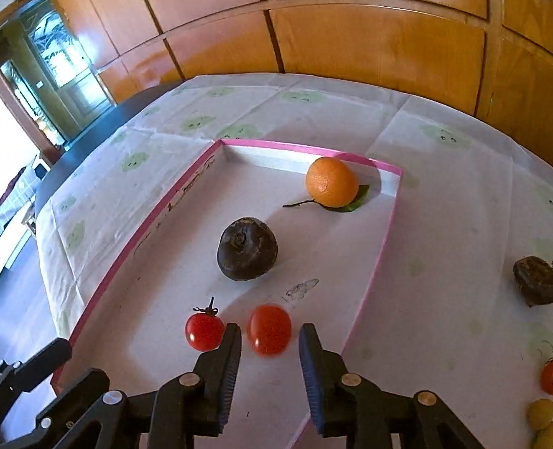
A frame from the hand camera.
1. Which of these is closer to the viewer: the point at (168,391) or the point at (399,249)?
the point at (168,391)
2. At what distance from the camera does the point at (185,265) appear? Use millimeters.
202 mm
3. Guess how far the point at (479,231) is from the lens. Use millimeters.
169 mm
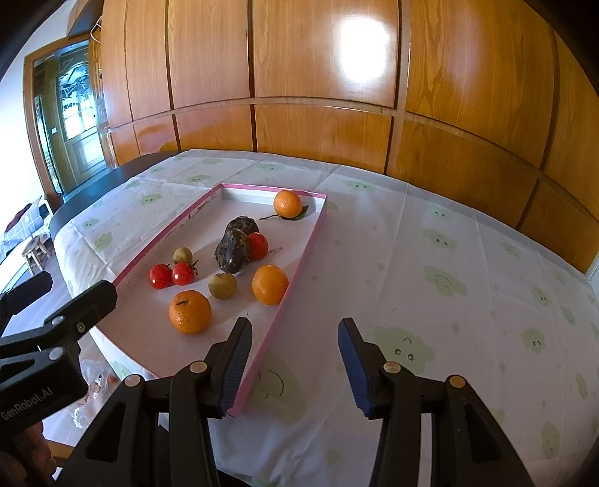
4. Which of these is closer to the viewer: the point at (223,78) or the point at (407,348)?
the point at (407,348)
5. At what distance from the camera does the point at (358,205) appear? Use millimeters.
368 mm
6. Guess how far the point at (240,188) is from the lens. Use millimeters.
359 mm
